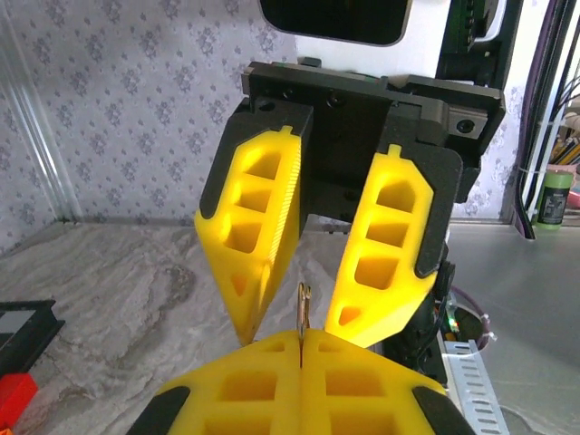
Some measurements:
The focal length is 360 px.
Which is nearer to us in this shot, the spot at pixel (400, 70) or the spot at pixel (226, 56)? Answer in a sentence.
Of the spot at pixel (400, 70) and the spot at pixel (226, 56), the lower depth value goes to the spot at pixel (400, 70).
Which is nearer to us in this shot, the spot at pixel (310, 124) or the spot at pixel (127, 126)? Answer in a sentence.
Of the spot at pixel (310, 124) and the spot at pixel (127, 126), the lower depth value goes to the spot at pixel (310, 124).
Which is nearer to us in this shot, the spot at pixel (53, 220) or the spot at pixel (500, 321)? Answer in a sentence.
Of the spot at pixel (53, 220) and the spot at pixel (500, 321), the lower depth value goes to the spot at pixel (500, 321).
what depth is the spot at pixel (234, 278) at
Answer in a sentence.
The distance between the lens and the spot at pixel (234, 278) is 0.104m.
